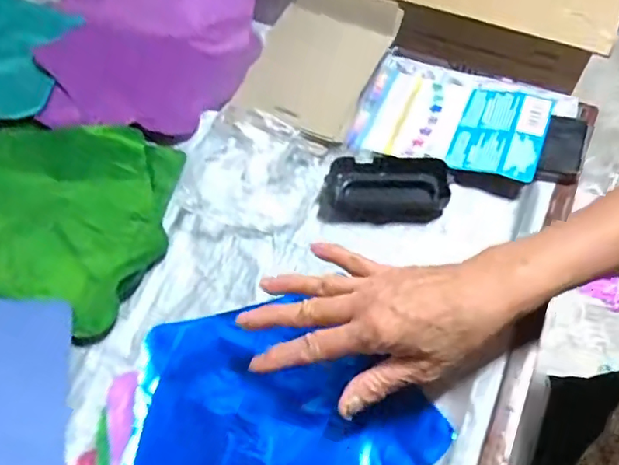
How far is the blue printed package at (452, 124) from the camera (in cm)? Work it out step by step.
Endpoints: (358, 99), (583, 155)
Real size ~ 22.9 cm
Size in pixels = sqrt((583 - 358)**2 + (155 - 99)**2) = 232 px
Focal length ~ 540 px
Depth = focal length * real size / size in pixels = 540 * 22.9 / 232 = 53.3 cm
